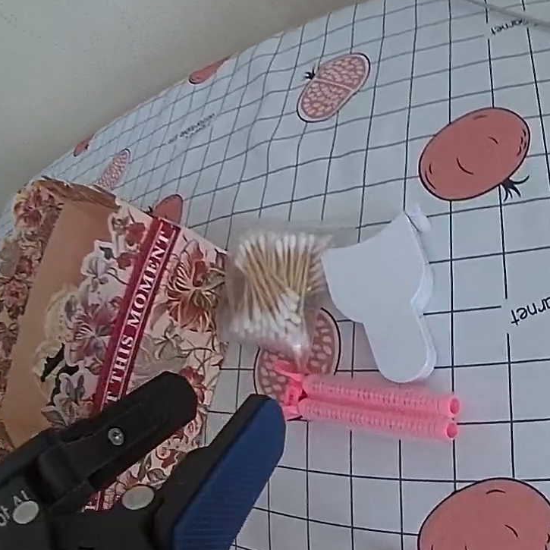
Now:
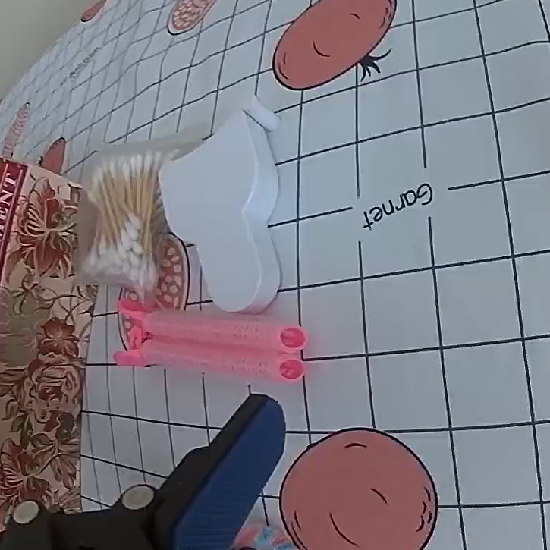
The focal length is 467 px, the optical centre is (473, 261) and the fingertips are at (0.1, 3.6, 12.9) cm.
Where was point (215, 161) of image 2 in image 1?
[384, 257]
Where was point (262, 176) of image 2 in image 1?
[425, 275]
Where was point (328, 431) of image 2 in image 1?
[472, 480]
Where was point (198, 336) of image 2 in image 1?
[363, 400]
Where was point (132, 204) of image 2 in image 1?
[286, 278]
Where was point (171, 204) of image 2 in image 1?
[336, 287]
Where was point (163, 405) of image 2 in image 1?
[303, 454]
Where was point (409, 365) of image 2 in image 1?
[545, 430]
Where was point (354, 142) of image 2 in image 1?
[501, 253]
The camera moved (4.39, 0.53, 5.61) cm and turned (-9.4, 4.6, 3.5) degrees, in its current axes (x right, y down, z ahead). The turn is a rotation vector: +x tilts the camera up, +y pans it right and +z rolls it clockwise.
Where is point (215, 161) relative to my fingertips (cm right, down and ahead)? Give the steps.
Match in image 1: (384, 257)
Lens distortion: too large to triangulate
Depth ≈ 17.6 cm
Right of the camera ≈ -11.1 cm
Down from the camera ≈ -4.3 cm
From the fingertips = (right, down, depth) − fingertips = (-11.1, -4.3, 17.6) − (0.1, 3.6, 12.9) = (-11.2, -7.9, 4.7) cm
Between the fingers? no
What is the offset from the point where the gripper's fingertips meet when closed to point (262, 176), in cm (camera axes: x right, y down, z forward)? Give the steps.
Match in image 1: (425, 275)
Lens distortion: too large to triangulate
Depth ≈ 17.7 cm
Right of the camera ≈ -8.8 cm
Down from the camera ≈ -3.5 cm
From the fingertips = (right, down, depth) − fingertips = (-8.8, -3.5, 17.7) − (0.1, 3.6, 12.9) = (-8.9, -7.1, 4.8) cm
Between the fingers? no
